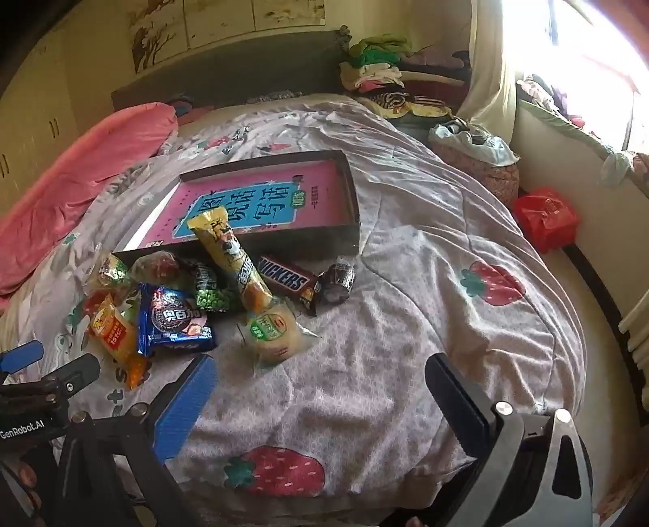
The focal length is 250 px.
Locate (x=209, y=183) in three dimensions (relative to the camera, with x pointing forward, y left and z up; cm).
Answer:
(39.0, 20.1, 18.0)

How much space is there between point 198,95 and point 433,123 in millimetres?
1866

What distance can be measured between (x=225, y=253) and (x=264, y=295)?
4.9cm

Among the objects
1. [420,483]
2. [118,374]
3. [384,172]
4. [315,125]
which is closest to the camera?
[420,483]

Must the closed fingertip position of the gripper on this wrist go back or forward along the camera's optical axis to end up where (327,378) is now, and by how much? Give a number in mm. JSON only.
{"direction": "forward", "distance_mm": 38}

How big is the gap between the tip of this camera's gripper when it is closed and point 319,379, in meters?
0.049

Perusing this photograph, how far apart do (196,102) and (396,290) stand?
7.585 ft

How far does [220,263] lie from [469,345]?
22.0cm

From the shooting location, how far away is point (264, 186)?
1.163 feet

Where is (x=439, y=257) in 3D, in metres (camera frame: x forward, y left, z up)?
(0.236, -0.121, 0.027)

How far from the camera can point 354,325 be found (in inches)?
7.70

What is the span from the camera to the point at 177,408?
66 mm

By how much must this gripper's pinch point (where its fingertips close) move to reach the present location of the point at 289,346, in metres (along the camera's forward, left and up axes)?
(0.044, 0.024, -0.009)

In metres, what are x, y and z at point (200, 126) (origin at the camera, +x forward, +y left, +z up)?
(0.938, 0.593, 0.769)

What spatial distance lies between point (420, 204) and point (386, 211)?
0.049m

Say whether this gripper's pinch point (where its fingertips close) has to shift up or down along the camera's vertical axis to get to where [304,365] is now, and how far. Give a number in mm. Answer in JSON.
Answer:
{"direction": "down", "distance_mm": 23}

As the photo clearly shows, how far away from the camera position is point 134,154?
0.615m

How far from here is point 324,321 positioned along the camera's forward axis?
20.2 centimetres

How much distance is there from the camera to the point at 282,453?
13.6cm

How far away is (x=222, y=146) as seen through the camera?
0.561m

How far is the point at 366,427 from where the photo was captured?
0.473ft

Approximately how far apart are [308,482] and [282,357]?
0.094 metres

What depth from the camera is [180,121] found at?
1.320m

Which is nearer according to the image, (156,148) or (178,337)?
(178,337)

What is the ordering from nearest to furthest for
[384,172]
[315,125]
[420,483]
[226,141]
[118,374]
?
[420,483]
[118,374]
[384,172]
[226,141]
[315,125]

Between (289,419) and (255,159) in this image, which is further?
(255,159)

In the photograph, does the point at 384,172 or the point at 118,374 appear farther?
the point at 384,172
